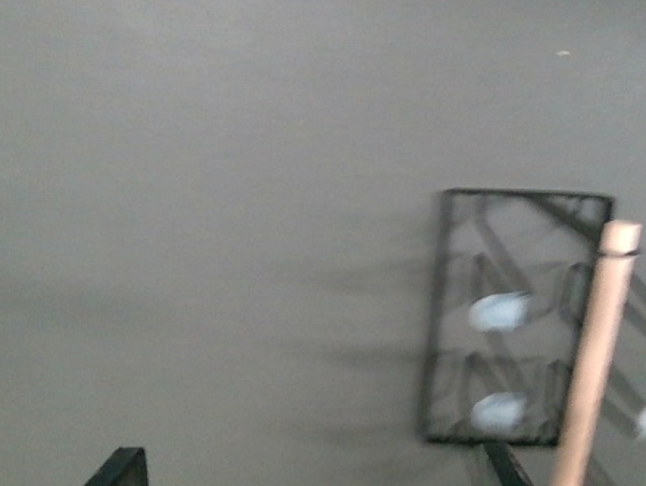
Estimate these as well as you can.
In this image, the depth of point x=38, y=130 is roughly 46.6 cm.
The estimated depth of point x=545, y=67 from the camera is 42.6 cm.
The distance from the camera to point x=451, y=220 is 45.7 cm.
